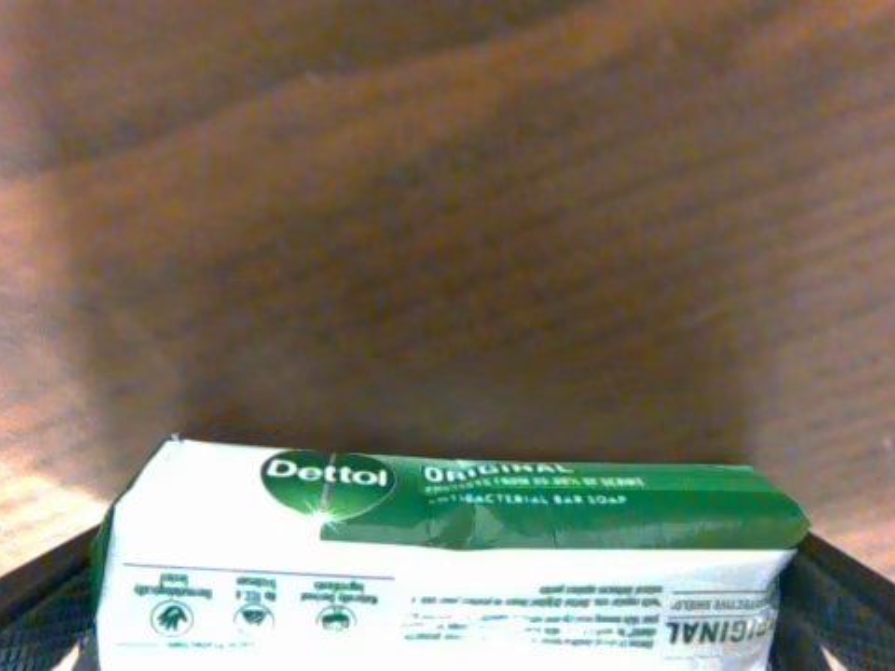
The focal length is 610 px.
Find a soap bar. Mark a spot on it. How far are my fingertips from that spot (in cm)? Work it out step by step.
Where the fingertips would meet: at (448, 554), depth ≈ 9.5 cm
Soap bar: at (302, 558), depth ≈ 7.0 cm
Ahead = object depth − fingertip depth = 7.0 − 9.5 = -2.5 cm
Right of the fingertips ≈ -1.7 cm
Down from the fingertips ≈ -0.9 cm
Straight-line distance = √(ahead² + right² + down²) = √((-2.5)² + (-1.7)² + (-0.9)²) = 3.2 cm
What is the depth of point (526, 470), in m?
0.081
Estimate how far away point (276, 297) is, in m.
0.086
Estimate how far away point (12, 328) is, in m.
0.088
